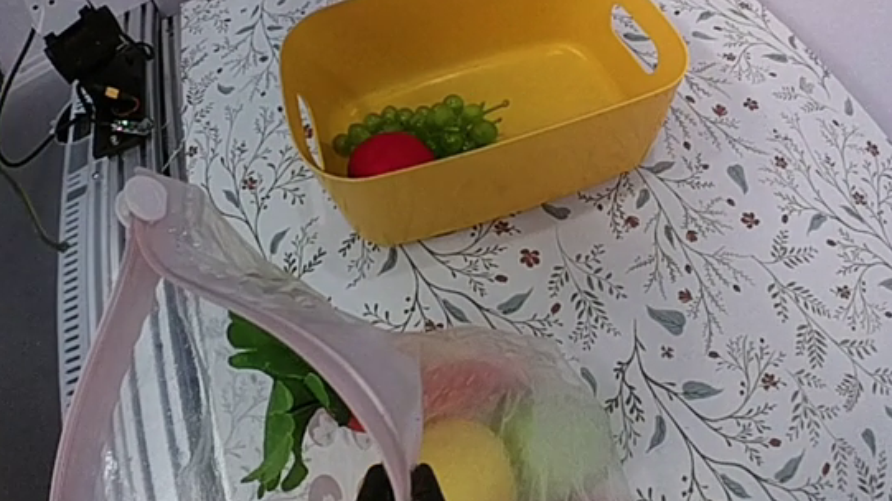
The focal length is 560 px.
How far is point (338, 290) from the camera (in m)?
0.450
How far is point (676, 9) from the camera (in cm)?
57.6
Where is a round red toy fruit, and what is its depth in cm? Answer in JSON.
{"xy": [388, 152], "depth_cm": 42.9}
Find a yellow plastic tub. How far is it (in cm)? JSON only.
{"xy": [513, 28], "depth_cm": 54.1}
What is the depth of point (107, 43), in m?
0.550
